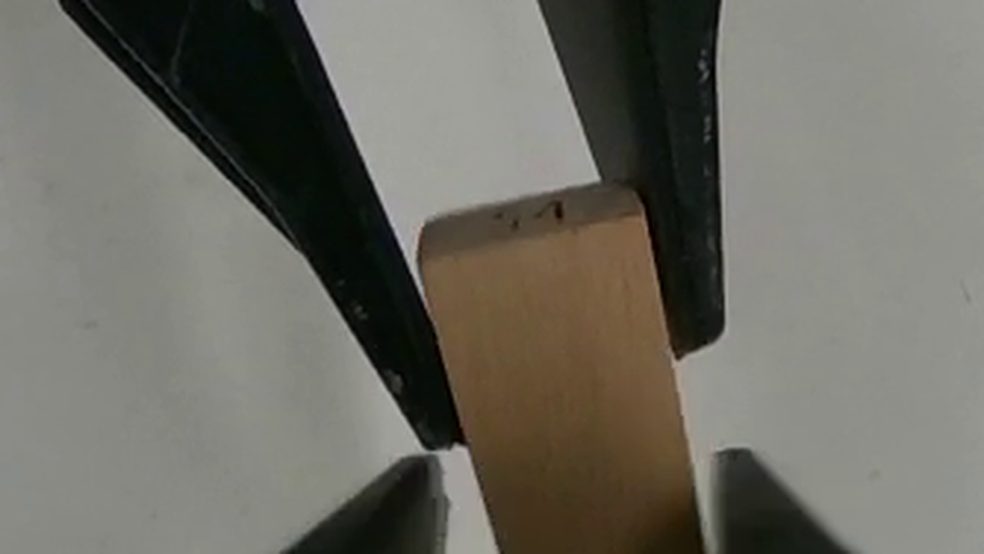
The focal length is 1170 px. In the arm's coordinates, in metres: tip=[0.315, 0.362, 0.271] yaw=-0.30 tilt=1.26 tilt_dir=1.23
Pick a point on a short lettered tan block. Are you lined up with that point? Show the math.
Short lettered tan block: at (537, 284)
Spot straight below the gripper: (577, 480)
Error right in the picture ≈ -0.007 m
Error up in the picture ≈ 0.012 m
Picture right, in the arm's axes = (cos(yaw), sin(yaw)) = (cos(-0.30), sin(-0.30)) = (0.955, -0.296)
Picture up, in the arm's axes = (-sin(yaw), cos(yaw)) = (0.296, 0.955)
Move = error right * picture right + error up * picture up = -0.007 * (0.955, -0.296) + 0.012 * (0.296, 0.955) = (-0.003, 0.014) m
New position = tip + move = (0.315, 0.362) + (-0.003, 0.014) = (0.312, 0.376) m
Length of the move = sqrt((-0.003)^2 + 0.014^2) = 0.014 m
Lined up (within 0.02 m)? 0.014 < 0.02, so yes
